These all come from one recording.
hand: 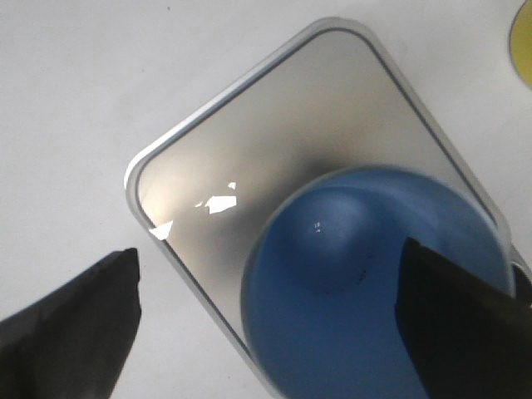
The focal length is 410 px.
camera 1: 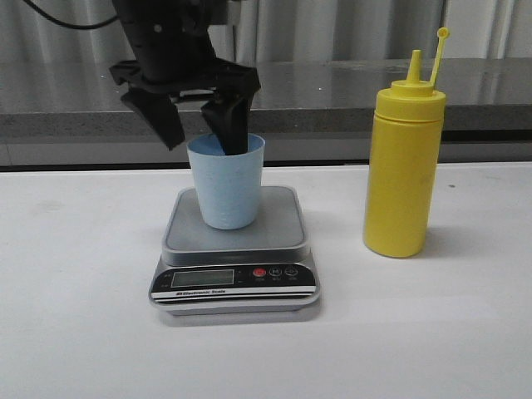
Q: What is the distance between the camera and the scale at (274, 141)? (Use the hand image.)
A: 186 millimetres
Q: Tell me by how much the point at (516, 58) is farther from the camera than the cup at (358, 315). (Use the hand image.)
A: 42 millimetres
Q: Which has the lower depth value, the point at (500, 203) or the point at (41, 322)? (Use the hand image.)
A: The point at (41, 322)
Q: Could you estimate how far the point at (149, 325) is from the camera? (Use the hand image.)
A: 224 millimetres
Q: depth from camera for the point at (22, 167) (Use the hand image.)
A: 220 millimetres
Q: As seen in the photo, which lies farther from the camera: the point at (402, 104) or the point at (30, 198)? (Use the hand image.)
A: The point at (30, 198)
